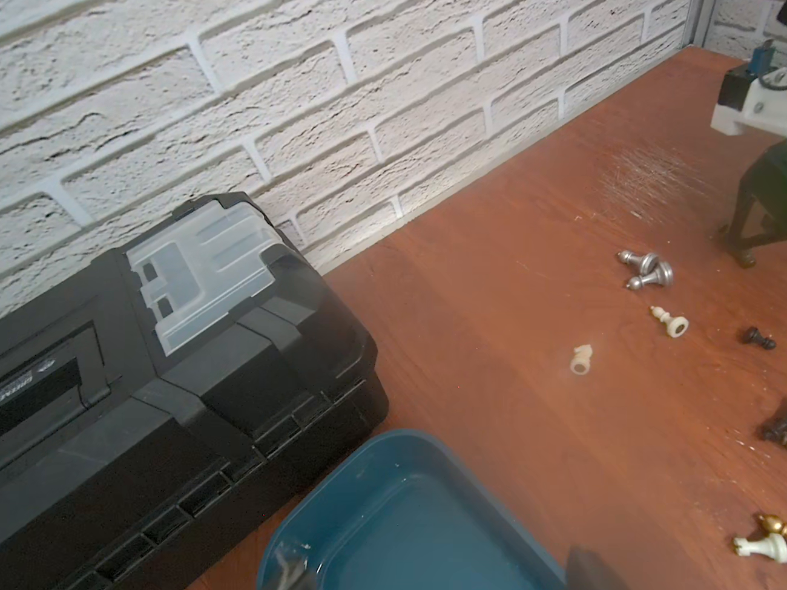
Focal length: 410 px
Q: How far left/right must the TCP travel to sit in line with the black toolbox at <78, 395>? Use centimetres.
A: Roughly 22.7 cm to the left for the black toolbox at <78, 395>.
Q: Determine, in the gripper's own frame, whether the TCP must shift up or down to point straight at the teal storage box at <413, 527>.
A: To aim directly at the teal storage box at <413, 527>, the end effector must shift, in its own frame, down.
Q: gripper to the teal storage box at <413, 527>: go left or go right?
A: Pretty sure it's left.
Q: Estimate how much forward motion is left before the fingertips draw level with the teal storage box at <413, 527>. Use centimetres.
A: Around 17.2 cm to go.
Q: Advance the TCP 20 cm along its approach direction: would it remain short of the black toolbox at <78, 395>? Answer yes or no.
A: no
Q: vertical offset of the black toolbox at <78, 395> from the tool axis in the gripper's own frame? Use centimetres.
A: In the gripper frame, the vertical correction needed to align with the black toolbox at <78, 395> is 5.8 cm down.
